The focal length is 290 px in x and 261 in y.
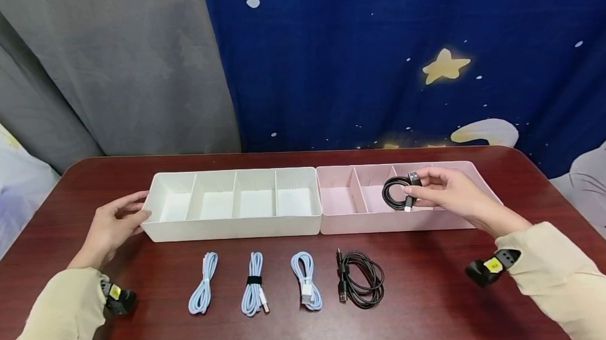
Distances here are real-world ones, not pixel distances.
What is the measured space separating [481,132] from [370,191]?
29.6 cm

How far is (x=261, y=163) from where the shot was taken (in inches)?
24.69

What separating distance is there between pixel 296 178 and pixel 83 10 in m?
0.45

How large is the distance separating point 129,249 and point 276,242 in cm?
24.4

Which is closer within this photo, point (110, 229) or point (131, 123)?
point (110, 229)

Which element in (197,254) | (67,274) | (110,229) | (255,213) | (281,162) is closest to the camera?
(67,274)

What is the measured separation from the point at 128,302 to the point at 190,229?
13.2 centimetres

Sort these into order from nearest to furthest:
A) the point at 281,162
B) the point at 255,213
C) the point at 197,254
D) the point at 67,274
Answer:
1. the point at 67,274
2. the point at 197,254
3. the point at 255,213
4. the point at 281,162

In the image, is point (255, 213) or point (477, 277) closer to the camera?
point (477, 277)

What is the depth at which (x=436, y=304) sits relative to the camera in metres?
0.43

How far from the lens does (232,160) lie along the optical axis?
0.64 meters

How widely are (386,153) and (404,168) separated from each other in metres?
0.13

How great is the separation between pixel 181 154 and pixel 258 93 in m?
0.26

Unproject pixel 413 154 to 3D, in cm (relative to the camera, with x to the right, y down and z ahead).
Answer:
(24.8, -3.9, 66.6)

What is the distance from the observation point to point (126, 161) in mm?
637

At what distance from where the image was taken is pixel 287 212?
1.751 feet

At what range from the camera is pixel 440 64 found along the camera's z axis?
51.4 centimetres

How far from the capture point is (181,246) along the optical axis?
476mm

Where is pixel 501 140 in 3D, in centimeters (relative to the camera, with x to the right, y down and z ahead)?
(43.9, -7.3, 66.6)

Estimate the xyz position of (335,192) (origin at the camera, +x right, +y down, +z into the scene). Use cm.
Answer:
(6.2, 4.9, 57.2)

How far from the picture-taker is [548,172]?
618 mm

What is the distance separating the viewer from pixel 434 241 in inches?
19.73

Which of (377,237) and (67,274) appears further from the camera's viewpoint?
(377,237)
